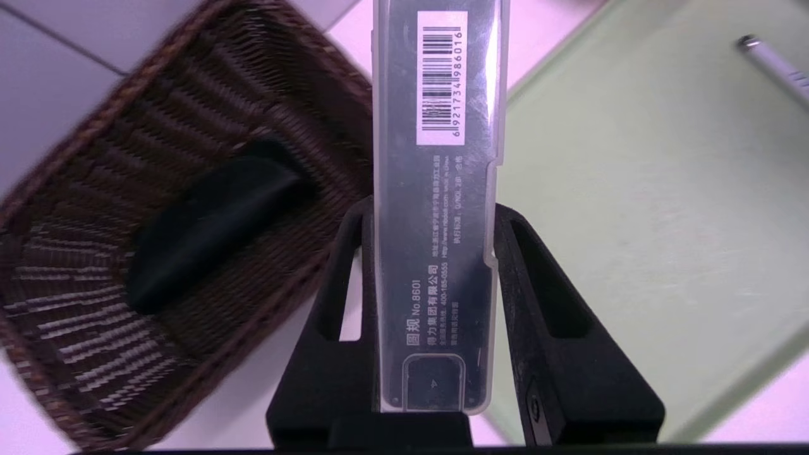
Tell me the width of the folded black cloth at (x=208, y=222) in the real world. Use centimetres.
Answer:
That'd be about 6.4 centimetres.
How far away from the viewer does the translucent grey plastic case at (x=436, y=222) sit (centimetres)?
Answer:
Around 9.3 centimetres.
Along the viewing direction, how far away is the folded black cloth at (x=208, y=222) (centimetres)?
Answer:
The camera is 31.6 centimetres from the folded black cloth at (x=208, y=222).
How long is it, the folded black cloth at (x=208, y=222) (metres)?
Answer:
It comes to about 0.174 metres.
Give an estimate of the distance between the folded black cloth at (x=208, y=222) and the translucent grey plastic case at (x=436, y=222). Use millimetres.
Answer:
About 274 millimetres, straight-line.
